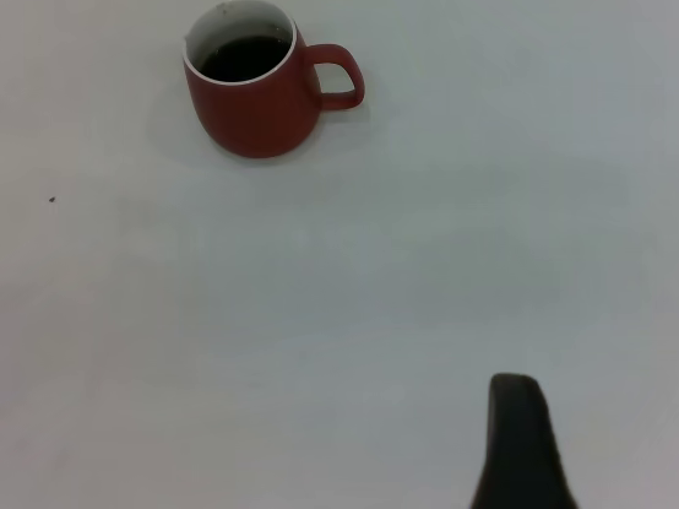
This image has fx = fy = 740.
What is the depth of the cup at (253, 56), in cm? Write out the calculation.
True size ≈ 11.5 cm
Edges: (218, 4), (307, 135)
Size in the image = √((307 - 218)² + (135 - 4)²) = 158 px
Distance from the camera = focal length × true size / size in the image = 740 × 11.5 / 158 = 53.9 cm
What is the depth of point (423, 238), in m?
0.542
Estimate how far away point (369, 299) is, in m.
0.517
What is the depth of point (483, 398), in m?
0.113
